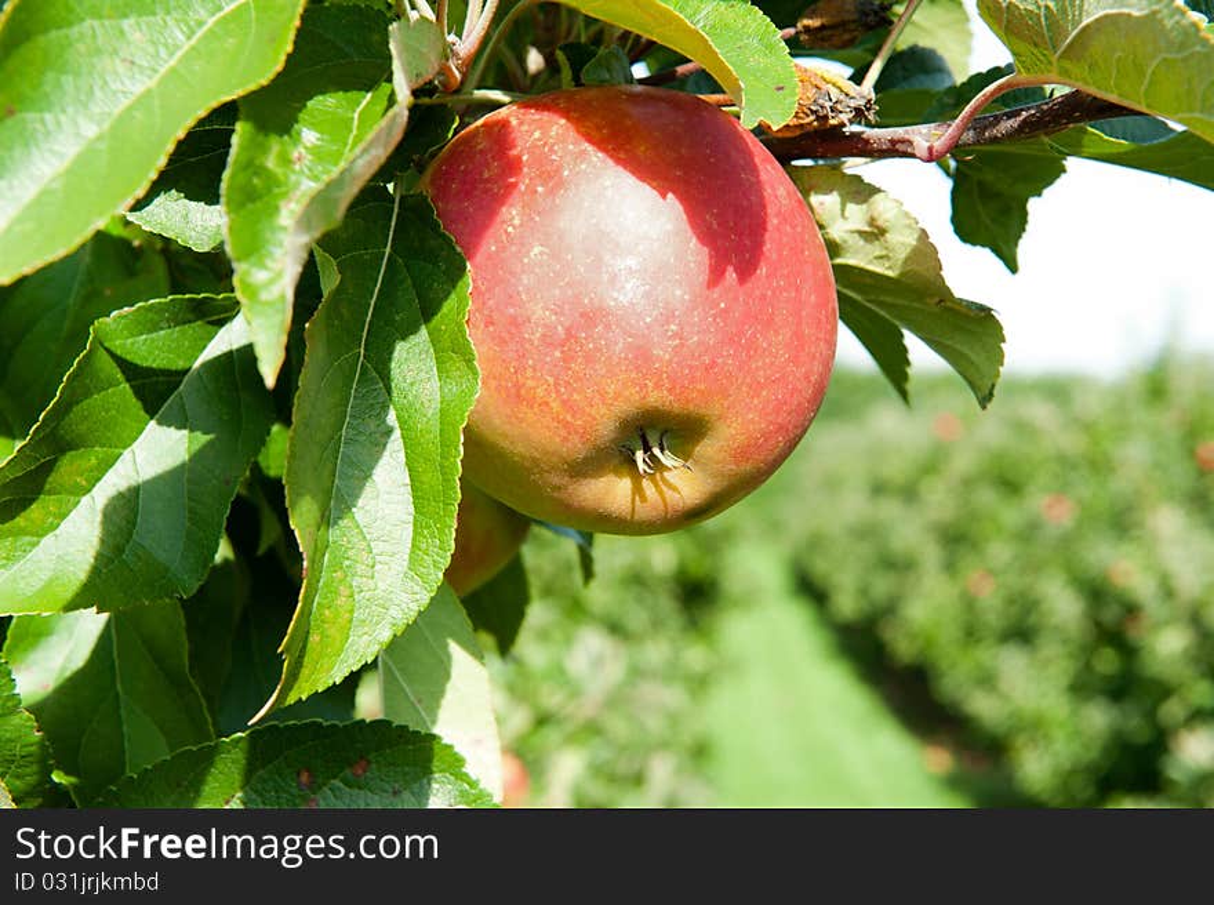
What's the camera's distance to the sunlit green leaf at (x=374, y=440)?
A) 0.987 m
B) 0.173 m
C) 0.552 m
D) 0.309 m
D)
Tell me how far into the scene the brown tree branch at (x=929, y=133) sits, measured from the camera.
A) 0.341 m
B) 0.183 m
A)
I'm wondering how far the partially hidden apple at (x=632, y=306) is from the sunlit green leaf at (x=374, y=440).
A) 0.028 m
B) 0.051 m
C) 0.015 m
D) 0.093 m
B)
Depth to the apple calyx, please.
A) 0.171 m
B) 0.335 m
B)
